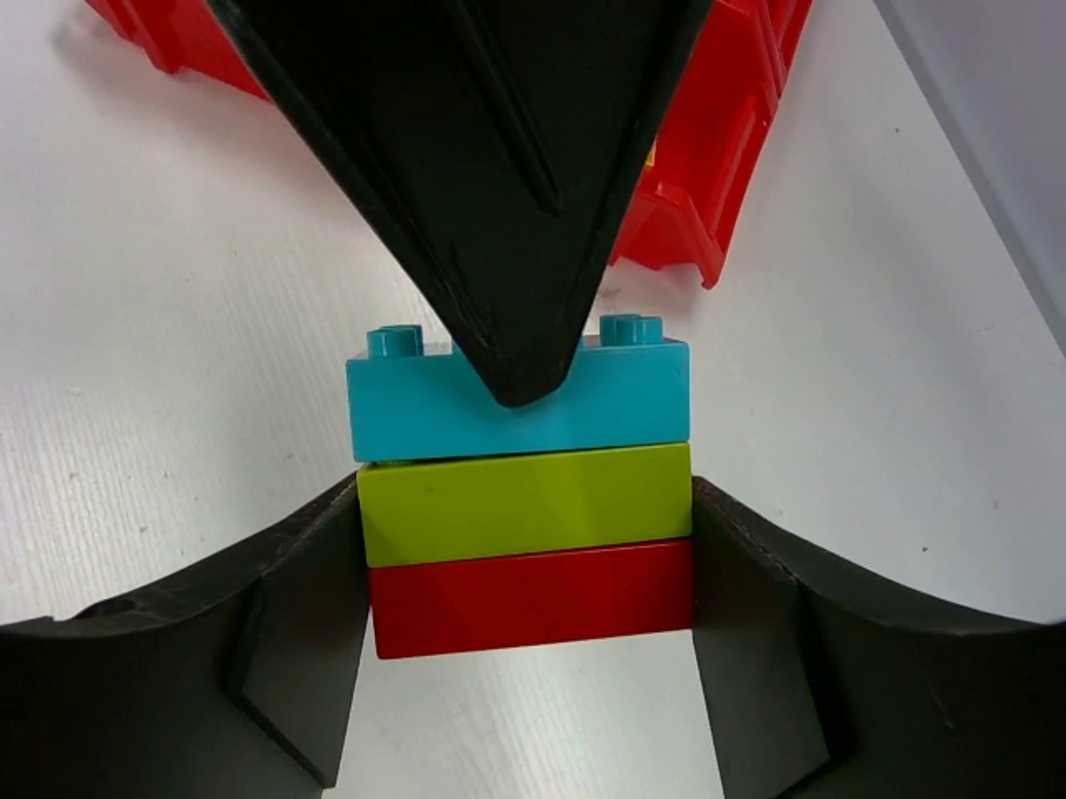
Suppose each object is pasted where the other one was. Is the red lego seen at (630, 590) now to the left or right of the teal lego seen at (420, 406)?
left

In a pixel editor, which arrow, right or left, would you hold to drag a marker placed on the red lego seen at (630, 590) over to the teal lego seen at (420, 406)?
left

